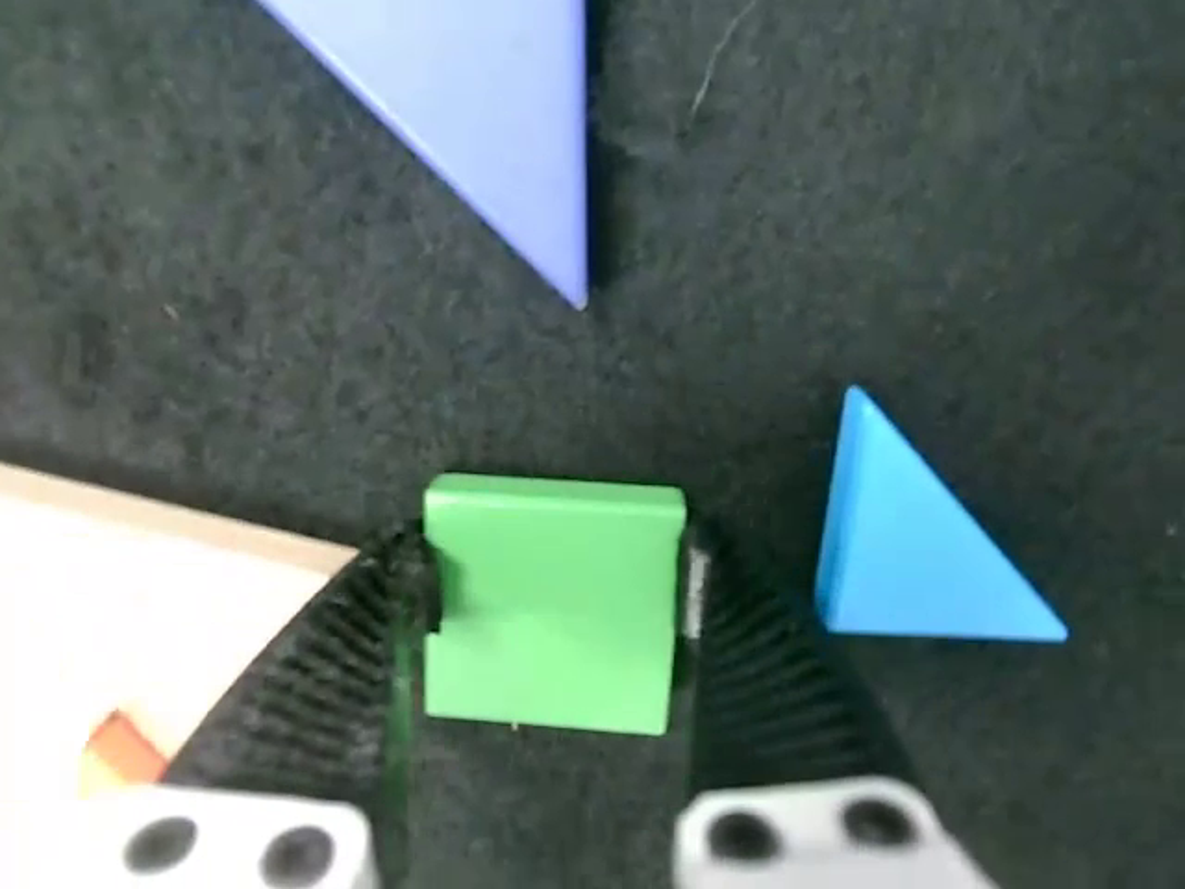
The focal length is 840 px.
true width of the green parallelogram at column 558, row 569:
33mm
